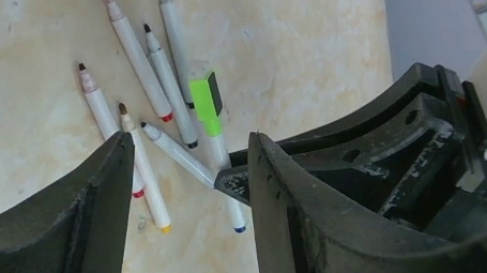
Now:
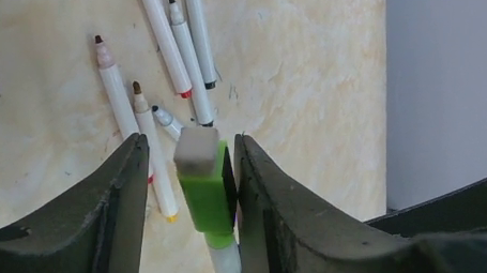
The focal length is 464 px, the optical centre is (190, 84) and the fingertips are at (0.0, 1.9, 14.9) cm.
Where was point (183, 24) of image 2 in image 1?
[159, 51]
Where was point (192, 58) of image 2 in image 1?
[169, 83]
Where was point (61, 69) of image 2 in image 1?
[48, 95]
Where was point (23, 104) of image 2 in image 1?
[14, 128]
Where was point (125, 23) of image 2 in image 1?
[108, 50]
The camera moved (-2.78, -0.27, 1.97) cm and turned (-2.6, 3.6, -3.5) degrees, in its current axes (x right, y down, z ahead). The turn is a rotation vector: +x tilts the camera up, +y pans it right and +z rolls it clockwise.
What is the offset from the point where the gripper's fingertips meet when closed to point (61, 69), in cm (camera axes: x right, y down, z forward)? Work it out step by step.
In image 1: (48, 95)
Lens distortion: small
With the camera's turn undone = (48, 95) rotated by (2.6, -3.6, 3.5) degrees = (16, 64)
Shift in x = 16 - 61 = -45 px
Pixels from centre = 16 - 190 = -174 px
Depth = (focal length · move right - pixels from centre · move ahead) / shift = (464 · (-2.78) - (-174) · 1.97) / (-45) = (-1289.92 - (-342.78)) / (-45) = -947.14 / (-45) = 21.0 cm
Right of the camera = (x - centre x) · depth / focal length = (61 - 190) · 21.0 / 464 = -5.8 cm
Down from the camera = (y - centre y) · depth / focal length = (69 - 84) · 21.0 / 464 = -0.7 cm
Offset = (right, down, depth) - fingertips = (-5.8, -0.7, 21.0) - (0.0, 1.9, 14.9) = (-5.8, -2.6, 6.1) cm
Is that point where the fingertips would close? no
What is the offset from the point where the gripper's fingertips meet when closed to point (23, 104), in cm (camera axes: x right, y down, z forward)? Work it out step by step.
In image 1: (14, 128)
Lens distortion: small
With the camera's turn undone = (14, 128) rotated by (2.6, -3.6, 3.5) degrees = (-21, 96)
Shift in x = -21 - 23 = -44 px
Pixels from centre = -21 - 190 = -211 px
Depth = (focal length · move right - pixels from centre · move ahead) / shift = (464 · (-2.78) - (-211) · 1.97) / (-44) = (-1289.92 - (-415.67)) / (-44) = -874.25 / (-44) = 19.9 cm
Right of the camera = (x - centre x) · depth / focal length = (23 - 190) · 19.9 / 464 = -7.2 cm
Down from the camera = (y - centre y) · depth / focal length = (104 - 84) · 19.9 / 464 = 0.9 cm
Offset = (right, down, depth) - fingertips = (-7.2, 0.9, 19.9) - (0.0, 1.9, 14.9) = (-7.2, -1.0, 5.0) cm
Is that point where the fingertips would close? no
